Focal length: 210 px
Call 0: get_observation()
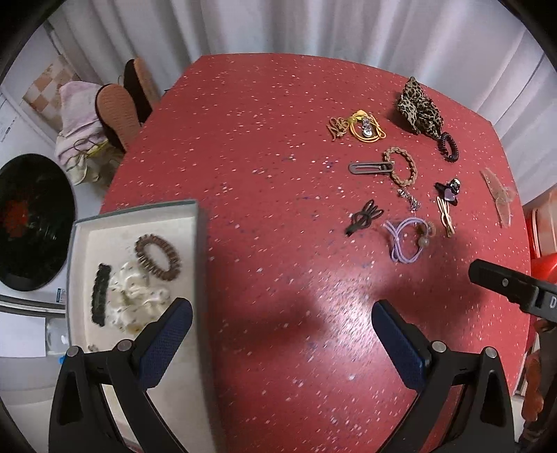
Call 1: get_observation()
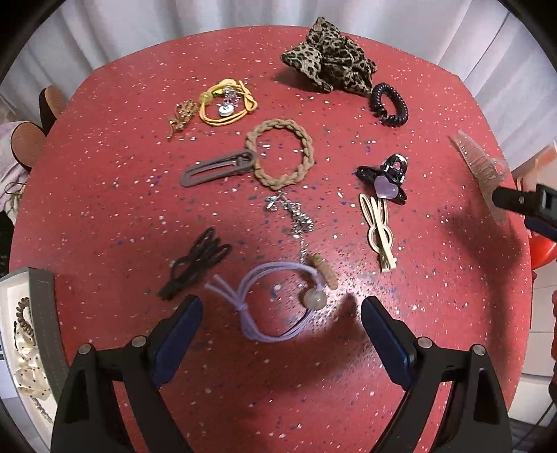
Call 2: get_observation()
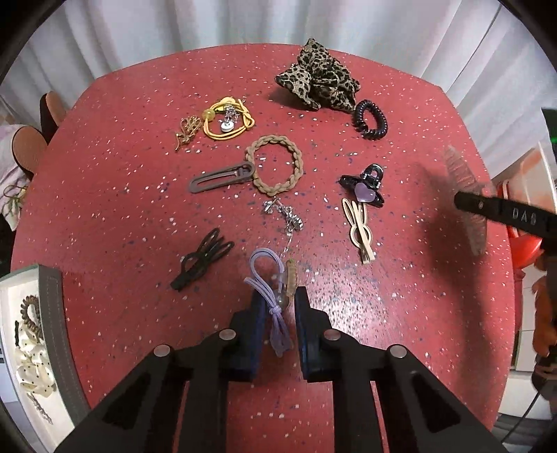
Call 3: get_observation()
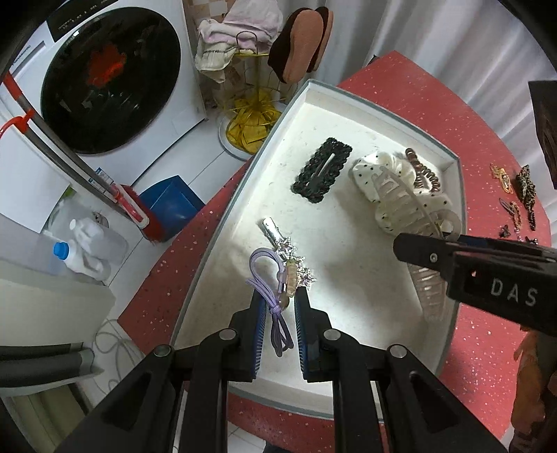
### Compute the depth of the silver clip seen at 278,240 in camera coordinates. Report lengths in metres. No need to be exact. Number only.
0.17

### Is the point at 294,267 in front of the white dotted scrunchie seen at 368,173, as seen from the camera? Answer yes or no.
yes

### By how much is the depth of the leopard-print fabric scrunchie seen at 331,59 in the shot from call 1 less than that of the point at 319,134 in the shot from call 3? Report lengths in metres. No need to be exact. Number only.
0.07

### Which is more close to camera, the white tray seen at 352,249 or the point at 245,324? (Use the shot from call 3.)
point at 245,324

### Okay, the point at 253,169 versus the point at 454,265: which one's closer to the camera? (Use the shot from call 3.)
point at 454,265

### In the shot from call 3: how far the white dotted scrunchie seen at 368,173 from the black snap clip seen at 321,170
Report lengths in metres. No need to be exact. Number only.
0.04

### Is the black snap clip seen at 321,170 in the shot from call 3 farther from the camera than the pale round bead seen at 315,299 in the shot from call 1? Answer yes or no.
yes

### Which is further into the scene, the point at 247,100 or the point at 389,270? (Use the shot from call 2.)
point at 247,100

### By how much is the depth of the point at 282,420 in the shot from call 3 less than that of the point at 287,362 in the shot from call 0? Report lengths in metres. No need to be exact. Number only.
0.05

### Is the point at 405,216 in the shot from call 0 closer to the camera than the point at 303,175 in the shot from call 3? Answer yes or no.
no

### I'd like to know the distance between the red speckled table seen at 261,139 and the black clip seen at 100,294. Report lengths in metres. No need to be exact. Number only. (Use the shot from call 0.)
0.29

